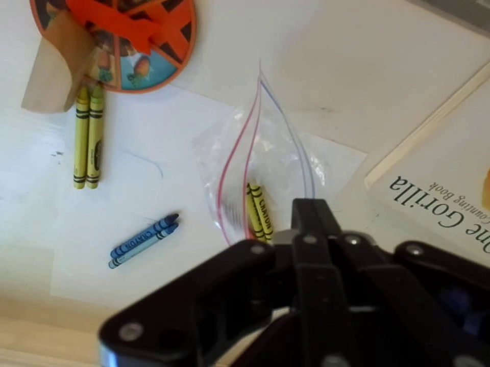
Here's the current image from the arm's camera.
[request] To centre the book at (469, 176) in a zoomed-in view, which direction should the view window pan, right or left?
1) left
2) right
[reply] 2
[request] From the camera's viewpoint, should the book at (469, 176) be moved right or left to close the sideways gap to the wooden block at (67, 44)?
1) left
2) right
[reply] 1
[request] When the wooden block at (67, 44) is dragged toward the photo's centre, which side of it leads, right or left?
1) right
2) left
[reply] 1
